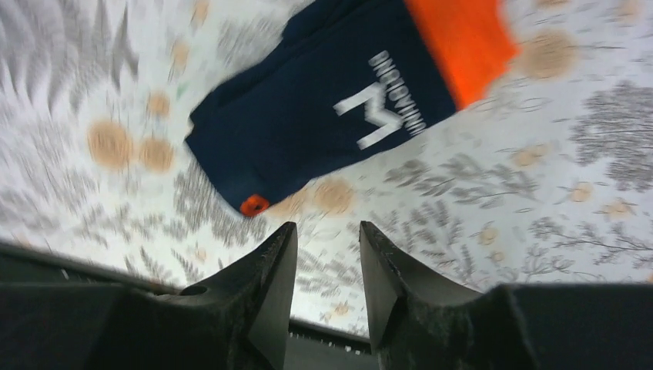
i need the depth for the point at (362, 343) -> 11.3 inches
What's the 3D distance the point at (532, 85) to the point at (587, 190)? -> 3.4 inches
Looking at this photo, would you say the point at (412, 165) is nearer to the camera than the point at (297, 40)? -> nope
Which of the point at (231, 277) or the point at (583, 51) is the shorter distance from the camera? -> the point at (231, 277)
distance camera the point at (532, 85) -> 8.7 inches
